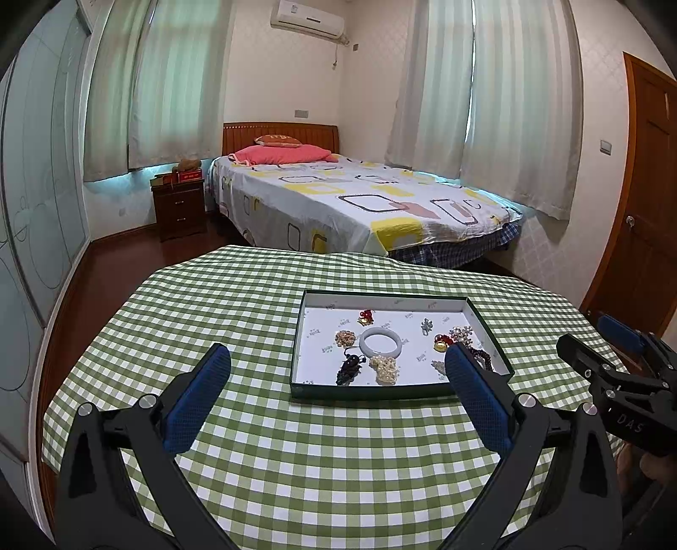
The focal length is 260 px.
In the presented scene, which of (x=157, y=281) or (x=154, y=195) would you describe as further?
(x=154, y=195)

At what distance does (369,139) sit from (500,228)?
5.736ft

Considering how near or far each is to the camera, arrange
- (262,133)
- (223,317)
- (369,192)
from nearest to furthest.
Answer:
(223,317), (369,192), (262,133)

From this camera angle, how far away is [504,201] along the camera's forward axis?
1.562 meters

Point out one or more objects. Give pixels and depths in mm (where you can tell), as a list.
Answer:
- dark-rimmed tray (367, 392): 303 mm
- white bangle (379, 341)

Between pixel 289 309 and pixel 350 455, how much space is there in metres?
0.291

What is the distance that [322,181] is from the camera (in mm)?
1272

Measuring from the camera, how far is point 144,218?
1917mm

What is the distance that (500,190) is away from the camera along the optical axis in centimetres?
151.1

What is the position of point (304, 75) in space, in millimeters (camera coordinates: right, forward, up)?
(-377, 2259, 2173)

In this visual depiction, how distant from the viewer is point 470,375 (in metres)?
0.086

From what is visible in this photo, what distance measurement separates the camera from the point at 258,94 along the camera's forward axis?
6.895 feet

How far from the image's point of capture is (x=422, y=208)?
1.022m

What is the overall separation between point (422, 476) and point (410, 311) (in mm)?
321

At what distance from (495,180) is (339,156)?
1.680 m

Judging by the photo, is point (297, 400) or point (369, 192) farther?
point (369, 192)

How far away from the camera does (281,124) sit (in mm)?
2369

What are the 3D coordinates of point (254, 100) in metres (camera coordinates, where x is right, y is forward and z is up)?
(-0.851, 2.113, 1.734)
